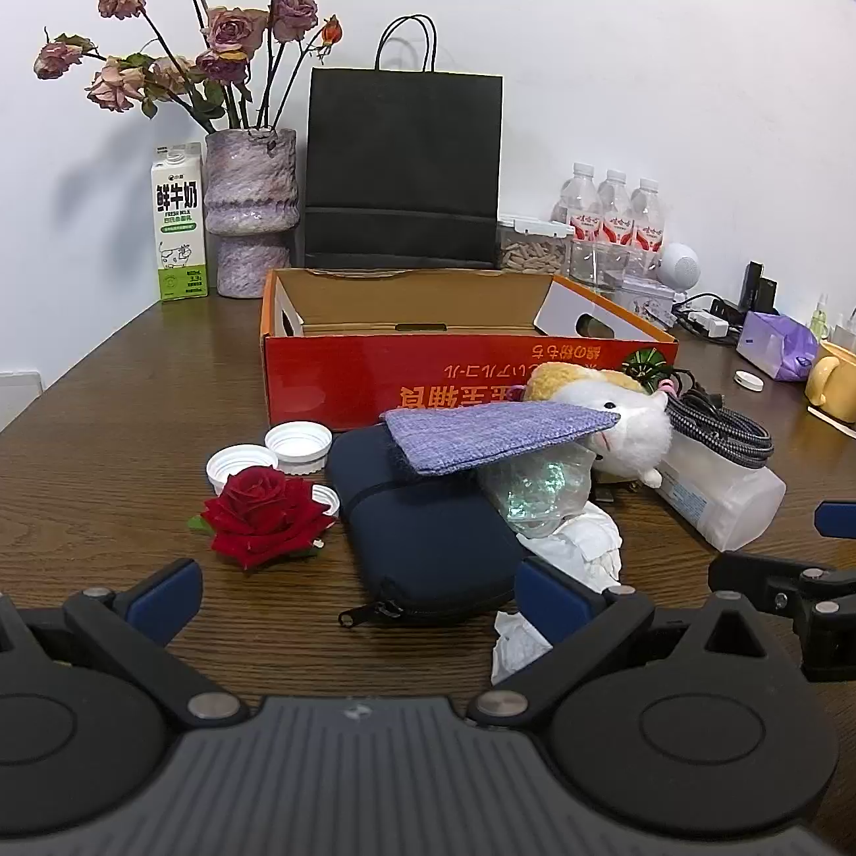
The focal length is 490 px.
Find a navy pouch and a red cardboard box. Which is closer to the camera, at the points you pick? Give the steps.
Navy pouch: at (438, 557), depth ≈ 20.2 cm
Red cardboard box: at (354, 346), depth ≈ 30.4 cm
Comparison: 20.2 < 30.4
Closer to the camera: navy pouch
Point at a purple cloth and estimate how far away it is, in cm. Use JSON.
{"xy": [438, 441], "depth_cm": 23.0}
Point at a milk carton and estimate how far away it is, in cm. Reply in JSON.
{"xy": [178, 164], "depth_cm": 57.1}
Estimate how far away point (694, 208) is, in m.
0.639
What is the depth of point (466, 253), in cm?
61.3
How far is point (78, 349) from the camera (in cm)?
81.5
